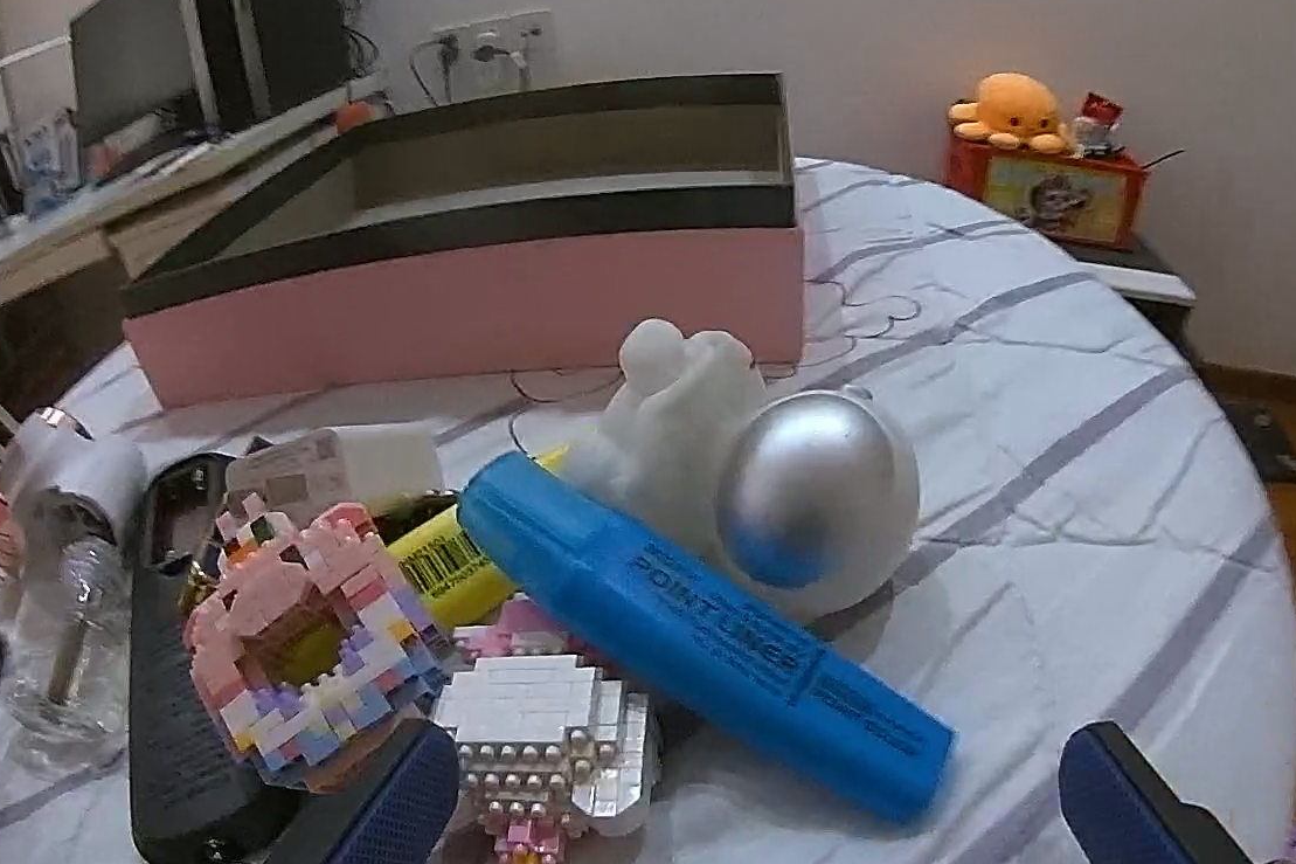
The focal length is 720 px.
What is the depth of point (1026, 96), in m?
0.94
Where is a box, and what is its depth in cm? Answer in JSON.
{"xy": [1082, 200], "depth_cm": 103.6}
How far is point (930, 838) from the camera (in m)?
0.12
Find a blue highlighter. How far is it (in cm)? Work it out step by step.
Position in the image: (666, 617)
Endpoints: (665, 694), (736, 587)
Span in pixels = sqrt((736 - 665)^2 + (694 - 587)^2) = 128 px
True span ≈ 2.3 cm
Distance from the camera = focal length * true span / span in pixels = 720 * 2.3 / 128 = 12.9 cm
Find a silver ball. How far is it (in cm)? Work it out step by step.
Position in the image: (810, 485)
Endpoints: (716, 521), (898, 452)
Span in pixels = sqrt((898 - 716)^2 + (521 - 452)^2) = 195 px
True span ≈ 3.8 cm
Distance from the camera = focal length * true span / span in pixels = 720 * 3.8 / 195 = 14.0 cm
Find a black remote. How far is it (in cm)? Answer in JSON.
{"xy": [199, 807], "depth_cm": 10.8}
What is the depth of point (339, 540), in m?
0.12
